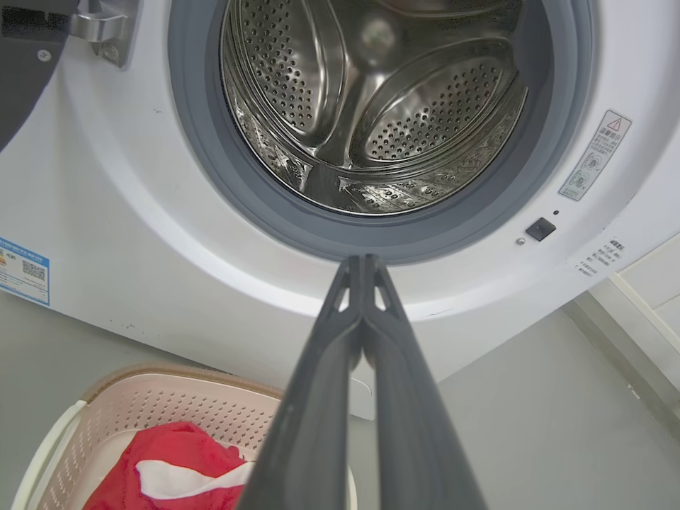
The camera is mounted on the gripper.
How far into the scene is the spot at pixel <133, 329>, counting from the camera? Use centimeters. 50.0cm.
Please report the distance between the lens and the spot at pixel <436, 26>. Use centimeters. 54.9cm.
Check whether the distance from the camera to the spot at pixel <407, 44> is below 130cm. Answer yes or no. Yes.
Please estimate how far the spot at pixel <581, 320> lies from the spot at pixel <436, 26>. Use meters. 1.409m.
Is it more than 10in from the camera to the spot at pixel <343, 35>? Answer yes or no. Yes.
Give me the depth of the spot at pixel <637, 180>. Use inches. 11.0in.
